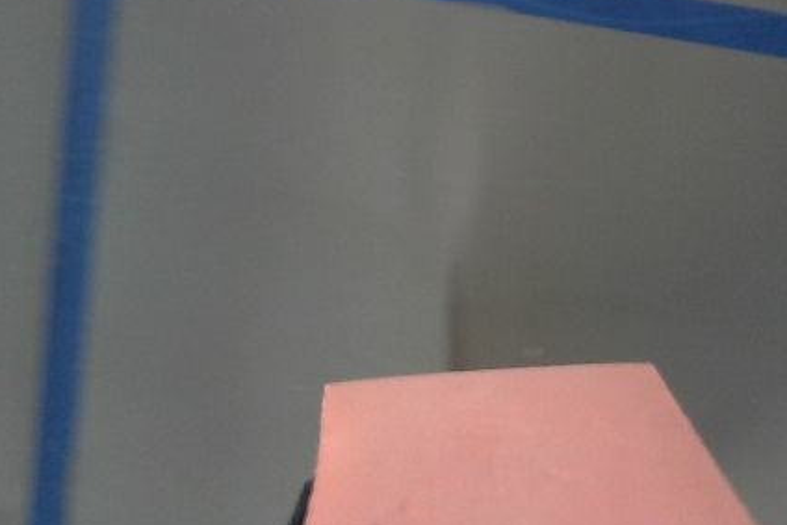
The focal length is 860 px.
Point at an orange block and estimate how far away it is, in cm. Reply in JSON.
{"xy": [533, 511], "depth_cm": 12.3}
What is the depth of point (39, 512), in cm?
21.1
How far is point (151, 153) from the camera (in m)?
0.20
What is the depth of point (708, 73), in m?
0.20
